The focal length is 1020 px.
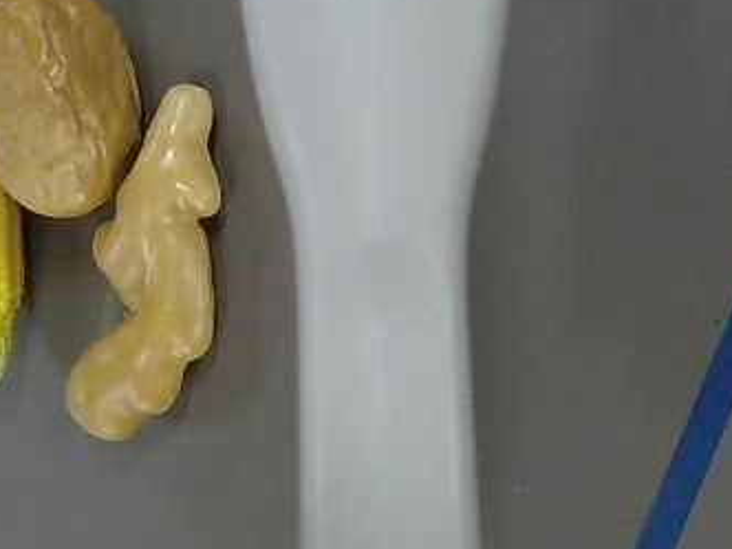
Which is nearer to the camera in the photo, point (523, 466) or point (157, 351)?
point (523, 466)

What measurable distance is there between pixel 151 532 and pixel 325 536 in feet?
0.948

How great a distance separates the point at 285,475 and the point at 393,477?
0.807 ft

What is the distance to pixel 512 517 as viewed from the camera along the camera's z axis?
321 millimetres

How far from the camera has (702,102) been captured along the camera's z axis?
29.3cm

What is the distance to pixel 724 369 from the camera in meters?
0.290

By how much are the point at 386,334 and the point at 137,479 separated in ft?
0.974

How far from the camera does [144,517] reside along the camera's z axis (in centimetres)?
39.7

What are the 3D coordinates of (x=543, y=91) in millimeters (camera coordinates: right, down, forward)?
(54, -56, 316)

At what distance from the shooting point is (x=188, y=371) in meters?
0.386

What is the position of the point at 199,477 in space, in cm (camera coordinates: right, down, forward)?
(-6.3, 7.7, 38.3)

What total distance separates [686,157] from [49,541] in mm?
297

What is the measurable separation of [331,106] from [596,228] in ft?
0.628

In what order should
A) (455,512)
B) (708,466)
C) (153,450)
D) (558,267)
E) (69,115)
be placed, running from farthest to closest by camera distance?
(153,450), (69,115), (558,267), (708,466), (455,512)

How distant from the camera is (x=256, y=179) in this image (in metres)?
0.371

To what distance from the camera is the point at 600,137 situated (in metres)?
0.307

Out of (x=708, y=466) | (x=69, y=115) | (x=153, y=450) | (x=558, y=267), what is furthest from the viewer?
(x=153, y=450)

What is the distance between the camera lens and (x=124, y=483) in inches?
15.86

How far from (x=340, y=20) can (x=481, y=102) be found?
2.1 cm

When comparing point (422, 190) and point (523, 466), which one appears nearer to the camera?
point (422, 190)

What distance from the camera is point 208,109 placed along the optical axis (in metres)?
0.369

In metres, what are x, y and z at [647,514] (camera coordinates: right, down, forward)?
(0.081, 0.070, 0.301)
